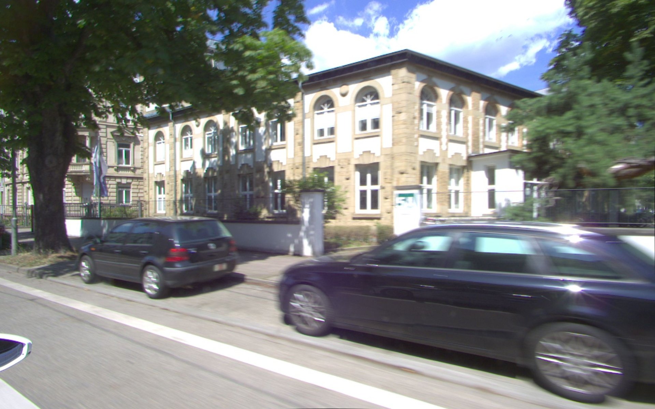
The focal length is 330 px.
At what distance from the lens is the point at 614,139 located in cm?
909

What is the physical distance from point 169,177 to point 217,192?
179 inches

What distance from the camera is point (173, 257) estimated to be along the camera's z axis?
6.01m

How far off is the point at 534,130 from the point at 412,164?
4852mm

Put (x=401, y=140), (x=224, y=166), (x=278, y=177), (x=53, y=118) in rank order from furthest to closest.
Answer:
(x=224, y=166), (x=278, y=177), (x=401, y=140), (x=53, y=118)

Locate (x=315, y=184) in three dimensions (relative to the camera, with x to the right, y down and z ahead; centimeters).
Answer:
(-39, -79, 1056)

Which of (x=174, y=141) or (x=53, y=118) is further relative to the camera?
(x=174, y=141)

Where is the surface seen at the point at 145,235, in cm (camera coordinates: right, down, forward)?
(-358, 47, 656)

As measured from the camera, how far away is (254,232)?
11.3 meters

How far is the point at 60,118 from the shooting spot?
10128 mm

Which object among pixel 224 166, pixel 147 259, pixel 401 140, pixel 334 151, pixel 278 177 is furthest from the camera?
pixel 224 166

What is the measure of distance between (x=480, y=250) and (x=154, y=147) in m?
25.9

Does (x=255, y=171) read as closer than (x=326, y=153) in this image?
No

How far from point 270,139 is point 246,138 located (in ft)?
11.7

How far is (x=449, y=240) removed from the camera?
3615 millimetres

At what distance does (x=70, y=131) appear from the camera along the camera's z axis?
36.4 feet

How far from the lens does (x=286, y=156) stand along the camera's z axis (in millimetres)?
18267

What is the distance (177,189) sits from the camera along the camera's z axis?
23.4 m

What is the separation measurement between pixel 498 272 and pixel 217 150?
20312 mm

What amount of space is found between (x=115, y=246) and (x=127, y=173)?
30.1 m

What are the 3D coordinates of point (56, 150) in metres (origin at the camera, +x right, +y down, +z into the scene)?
(-8.17, -1.73, 10.08)

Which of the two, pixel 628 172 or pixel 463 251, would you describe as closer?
pixel 463 251

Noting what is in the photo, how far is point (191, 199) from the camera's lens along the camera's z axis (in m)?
23.6
